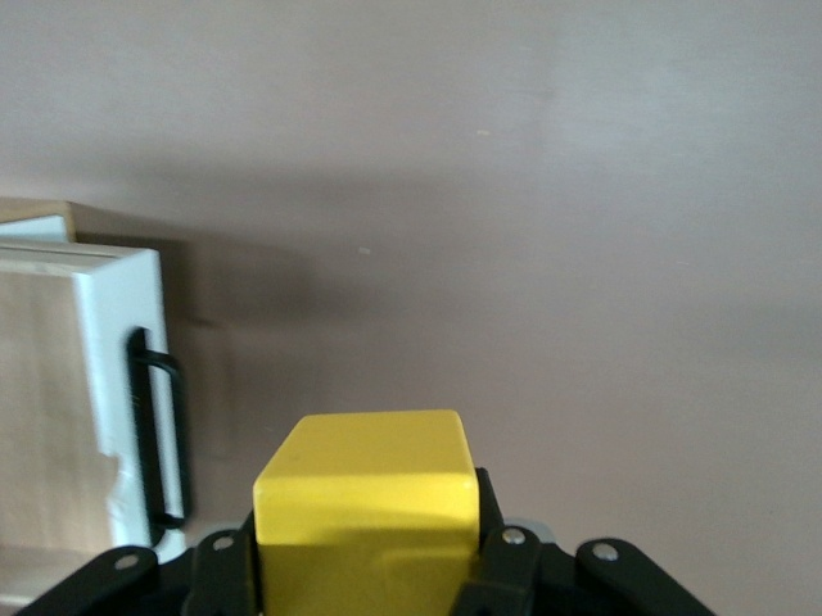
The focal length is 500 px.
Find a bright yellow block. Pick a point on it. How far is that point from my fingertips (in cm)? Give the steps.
Where the fingertips would meet: pixel (381, 490), depth: about 16.4 cm
Bright yellow block: pixel (366, 497), depth: about 11.2 cm
Forward = object depth - fingertip depth = 11.2 - 16.4 = -5.2 cm
Right of the fingertips: about 0.0 cm
Down from the fingertips: about -1.8 cm
Straight-line distance = sqrt(forward^2 + right^2 + down^2) = sqrt((-5.2)^2 + 0.0^2 + (-1.8)^2) = 5.5 cm
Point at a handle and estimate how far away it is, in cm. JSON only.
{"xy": [144, 358], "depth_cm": 37.4}
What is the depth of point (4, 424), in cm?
45.2
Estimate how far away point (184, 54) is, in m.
0.449
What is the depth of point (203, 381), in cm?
55.5
